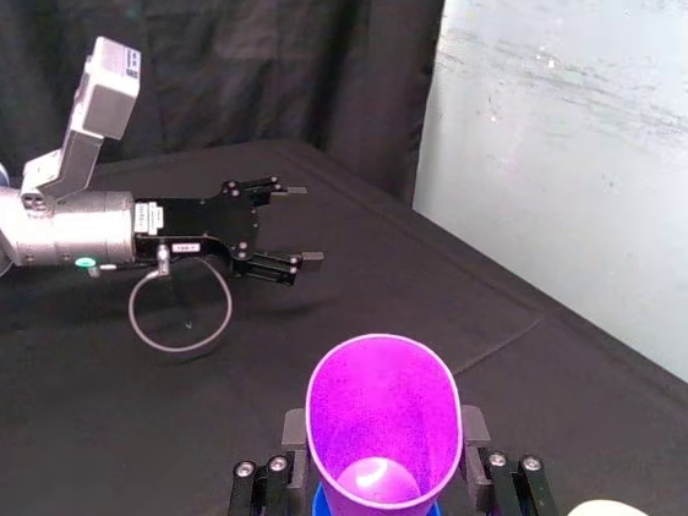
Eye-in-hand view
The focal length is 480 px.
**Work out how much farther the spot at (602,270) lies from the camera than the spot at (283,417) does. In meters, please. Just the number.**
0.387

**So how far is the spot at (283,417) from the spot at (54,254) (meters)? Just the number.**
0.209

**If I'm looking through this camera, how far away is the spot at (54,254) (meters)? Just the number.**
0.353

